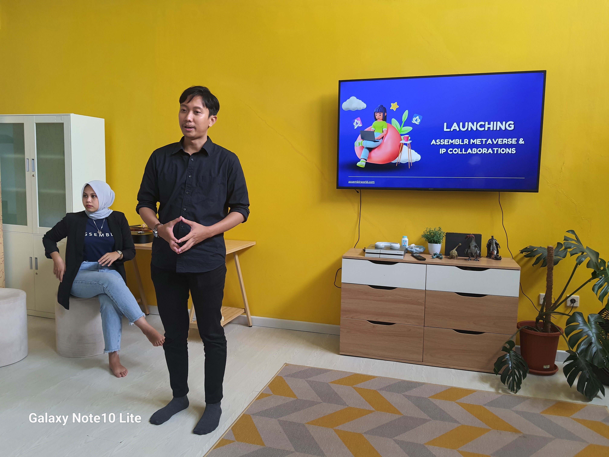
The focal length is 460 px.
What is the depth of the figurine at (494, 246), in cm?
330.0
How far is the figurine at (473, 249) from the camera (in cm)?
328.1
